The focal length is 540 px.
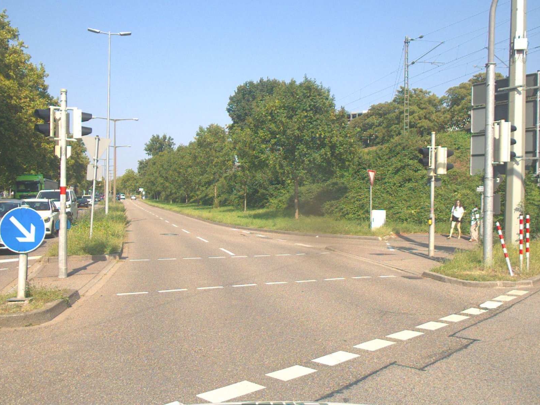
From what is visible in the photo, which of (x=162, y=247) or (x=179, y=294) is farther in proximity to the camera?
(x=162, y=247)

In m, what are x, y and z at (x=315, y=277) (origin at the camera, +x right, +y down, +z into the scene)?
(0.95, 1.48, 11.35)

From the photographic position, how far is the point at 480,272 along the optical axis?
11100 mm

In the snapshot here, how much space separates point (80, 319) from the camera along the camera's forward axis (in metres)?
7.07

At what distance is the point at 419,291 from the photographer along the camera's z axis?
969cm

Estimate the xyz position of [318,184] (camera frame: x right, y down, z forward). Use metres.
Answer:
(3.81, -1.36, 43.18)

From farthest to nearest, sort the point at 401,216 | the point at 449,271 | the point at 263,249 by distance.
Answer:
the point at 401,216 → the point at 263,249 → the point at 449,271

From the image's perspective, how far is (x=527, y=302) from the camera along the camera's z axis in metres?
8.65

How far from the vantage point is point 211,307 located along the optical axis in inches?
313

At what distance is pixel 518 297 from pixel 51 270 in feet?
29.7

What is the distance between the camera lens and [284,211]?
1582 inches

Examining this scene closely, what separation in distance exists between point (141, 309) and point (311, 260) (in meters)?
7.53

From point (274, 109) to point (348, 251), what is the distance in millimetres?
16895

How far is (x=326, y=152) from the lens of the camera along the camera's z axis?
101 feet

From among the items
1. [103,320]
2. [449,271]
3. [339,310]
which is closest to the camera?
[103,320]

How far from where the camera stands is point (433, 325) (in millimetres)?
6935

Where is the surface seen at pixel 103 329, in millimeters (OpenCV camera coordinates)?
(-2013, 1463, 6547)

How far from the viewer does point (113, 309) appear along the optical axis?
7.72 m

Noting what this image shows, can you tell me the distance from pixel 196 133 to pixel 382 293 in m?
54.7

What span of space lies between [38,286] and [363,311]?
572cm

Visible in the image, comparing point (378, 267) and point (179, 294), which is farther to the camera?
point (378, 267)

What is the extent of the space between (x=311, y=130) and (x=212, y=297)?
23.2 m

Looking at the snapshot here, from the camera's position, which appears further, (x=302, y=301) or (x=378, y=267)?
(x=378, y=267)
